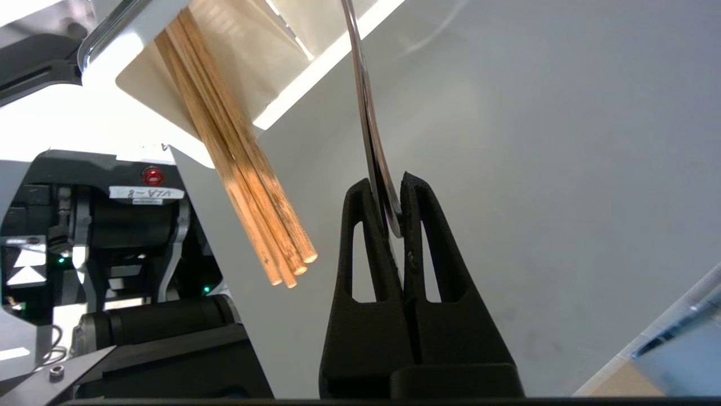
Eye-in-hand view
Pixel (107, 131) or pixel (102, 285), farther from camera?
pixel (102, 285)
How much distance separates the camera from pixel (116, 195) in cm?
53.9 cm
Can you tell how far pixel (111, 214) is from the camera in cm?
60.3 cm
